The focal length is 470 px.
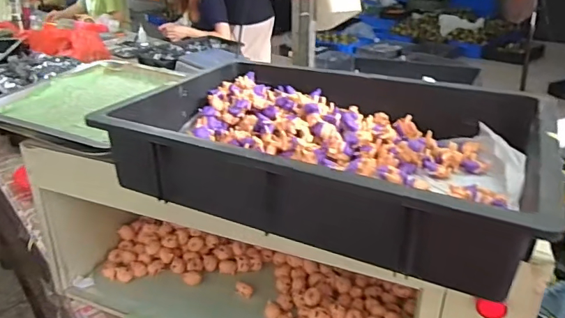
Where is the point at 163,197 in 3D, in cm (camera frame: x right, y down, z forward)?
(-12.3, 4.0, 47.9)

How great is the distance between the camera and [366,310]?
2.321 ft

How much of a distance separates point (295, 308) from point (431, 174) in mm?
312

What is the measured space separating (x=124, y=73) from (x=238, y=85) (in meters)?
0.31

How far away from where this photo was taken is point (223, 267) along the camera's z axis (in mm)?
801

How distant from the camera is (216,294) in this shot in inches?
29.59

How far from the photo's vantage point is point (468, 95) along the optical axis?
0.59 metres

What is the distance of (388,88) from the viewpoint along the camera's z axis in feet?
2.08

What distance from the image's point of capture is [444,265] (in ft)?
1.26

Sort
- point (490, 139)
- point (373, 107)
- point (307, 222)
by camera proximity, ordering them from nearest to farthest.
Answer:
1. point (307, 222)
2. point (490, 139)
3. point (373, 107)

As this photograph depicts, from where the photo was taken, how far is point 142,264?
0.80 m

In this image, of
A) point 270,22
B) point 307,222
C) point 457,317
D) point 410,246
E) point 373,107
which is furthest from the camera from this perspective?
point 270,22

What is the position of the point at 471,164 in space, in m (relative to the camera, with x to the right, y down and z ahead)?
(0.224, 0.007, 0.567)

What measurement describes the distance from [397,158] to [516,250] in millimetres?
214

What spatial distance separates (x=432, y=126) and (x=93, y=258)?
59.2 centimetres

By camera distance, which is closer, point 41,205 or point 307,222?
point 307,222

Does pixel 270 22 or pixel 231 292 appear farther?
pixel 270 22

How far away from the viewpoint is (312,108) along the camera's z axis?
2.048 feet

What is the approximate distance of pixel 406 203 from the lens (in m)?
0.36

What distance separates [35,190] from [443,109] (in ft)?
1.92

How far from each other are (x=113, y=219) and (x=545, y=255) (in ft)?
2.15

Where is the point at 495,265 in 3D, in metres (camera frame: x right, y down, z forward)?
(0.164, 0.082, 0.372)

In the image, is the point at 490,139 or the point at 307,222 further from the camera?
the point at 490,139
